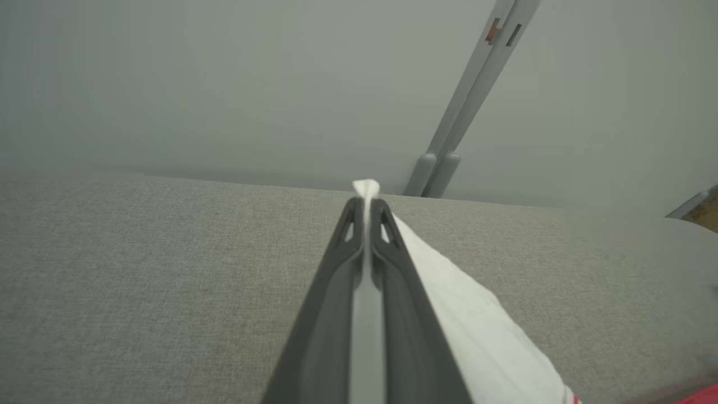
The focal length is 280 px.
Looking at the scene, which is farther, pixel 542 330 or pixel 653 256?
pixel 653 256

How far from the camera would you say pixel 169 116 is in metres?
0.416

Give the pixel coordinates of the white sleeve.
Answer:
[477,313]

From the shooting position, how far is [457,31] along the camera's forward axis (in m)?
0.404

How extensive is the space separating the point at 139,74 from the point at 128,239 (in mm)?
313

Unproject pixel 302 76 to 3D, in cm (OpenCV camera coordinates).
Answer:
(-8.6, -17.3, 41.3)

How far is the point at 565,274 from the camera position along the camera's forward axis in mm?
232

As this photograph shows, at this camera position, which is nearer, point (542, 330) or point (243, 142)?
point (542, 330)

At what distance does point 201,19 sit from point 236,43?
47mm

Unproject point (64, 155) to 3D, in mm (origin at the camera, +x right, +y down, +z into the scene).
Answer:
(-476, -58, 419)

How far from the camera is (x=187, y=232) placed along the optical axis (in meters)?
0.189

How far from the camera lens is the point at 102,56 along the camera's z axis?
0.344 meters

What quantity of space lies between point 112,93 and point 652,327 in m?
0.666

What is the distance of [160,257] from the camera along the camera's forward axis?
0.562 feet

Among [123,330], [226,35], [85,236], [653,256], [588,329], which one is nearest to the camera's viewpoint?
[123,330]

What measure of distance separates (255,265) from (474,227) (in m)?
0.192

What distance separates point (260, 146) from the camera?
48.2 cm

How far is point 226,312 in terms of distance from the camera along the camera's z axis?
0.511 feet
